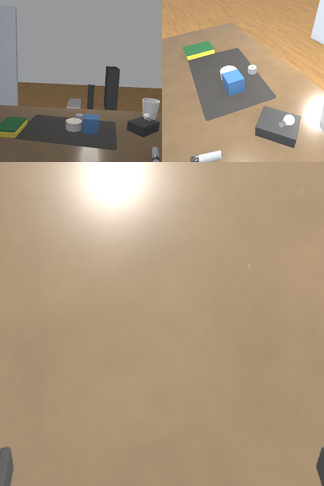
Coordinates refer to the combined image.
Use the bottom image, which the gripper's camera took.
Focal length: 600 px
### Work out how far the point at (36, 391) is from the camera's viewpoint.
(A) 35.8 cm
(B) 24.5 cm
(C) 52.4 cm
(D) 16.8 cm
A

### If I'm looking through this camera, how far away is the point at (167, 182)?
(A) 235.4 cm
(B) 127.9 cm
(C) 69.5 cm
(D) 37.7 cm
D

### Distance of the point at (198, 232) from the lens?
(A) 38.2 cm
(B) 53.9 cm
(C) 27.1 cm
A

